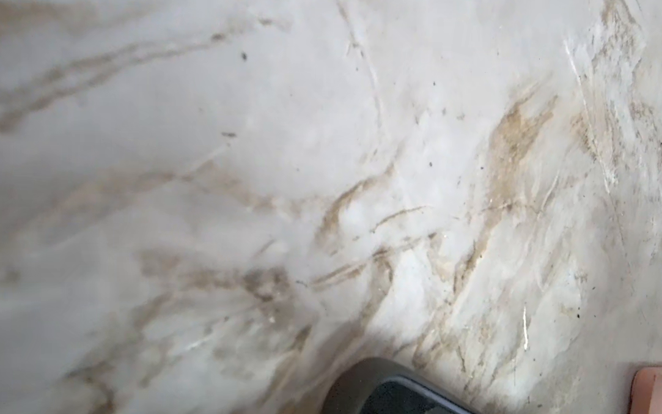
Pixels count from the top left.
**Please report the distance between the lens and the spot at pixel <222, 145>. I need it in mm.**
90

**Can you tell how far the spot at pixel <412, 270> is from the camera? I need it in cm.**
12.4

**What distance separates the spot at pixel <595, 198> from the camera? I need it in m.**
0.206

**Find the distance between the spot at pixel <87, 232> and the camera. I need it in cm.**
7.5

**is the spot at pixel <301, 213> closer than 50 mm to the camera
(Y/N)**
N

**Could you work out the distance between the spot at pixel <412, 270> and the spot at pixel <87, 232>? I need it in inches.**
3.3

